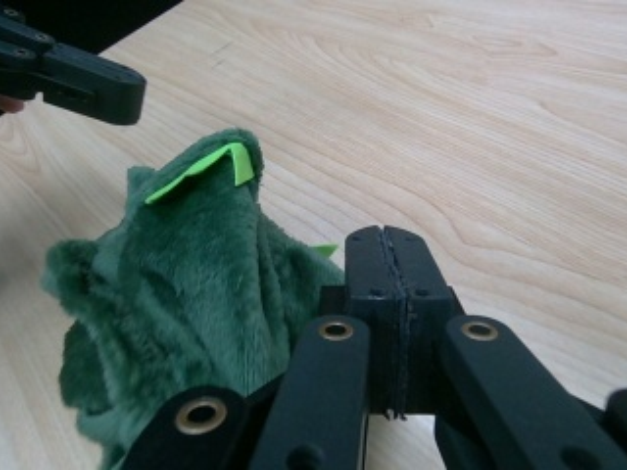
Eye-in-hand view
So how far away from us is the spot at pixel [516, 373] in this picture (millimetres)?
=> 59
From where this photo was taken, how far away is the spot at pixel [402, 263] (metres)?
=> 0.093
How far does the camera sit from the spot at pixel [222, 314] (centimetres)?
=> 10.8
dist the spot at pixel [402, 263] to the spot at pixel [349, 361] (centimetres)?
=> 3.4
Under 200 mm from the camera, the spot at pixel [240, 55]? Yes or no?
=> no
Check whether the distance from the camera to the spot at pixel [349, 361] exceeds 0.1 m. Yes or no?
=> no
